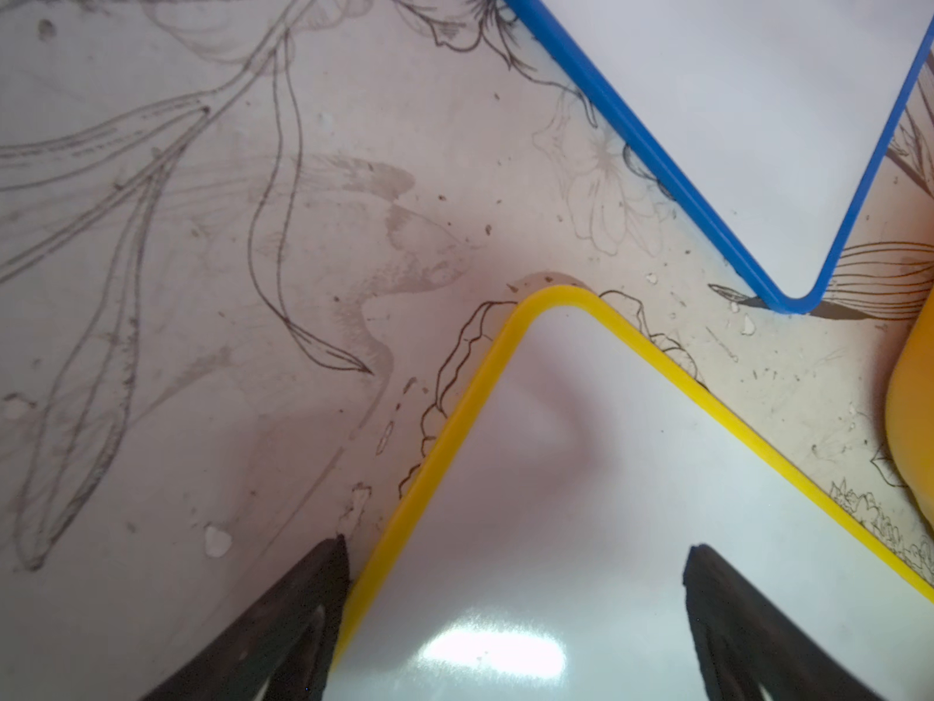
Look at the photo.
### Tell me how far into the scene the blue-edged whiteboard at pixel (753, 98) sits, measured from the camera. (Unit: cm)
Estimated at 14.8 centimeters.

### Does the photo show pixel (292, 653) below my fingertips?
Yes.

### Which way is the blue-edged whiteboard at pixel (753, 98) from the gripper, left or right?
right

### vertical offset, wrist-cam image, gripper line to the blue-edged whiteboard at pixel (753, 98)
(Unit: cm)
9.8 centimeters up in the tool frame.

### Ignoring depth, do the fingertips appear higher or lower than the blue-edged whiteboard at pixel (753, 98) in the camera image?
In the camera image, the fingertips appear lower than the blue-edged whiteboard at pixel (753, 98).

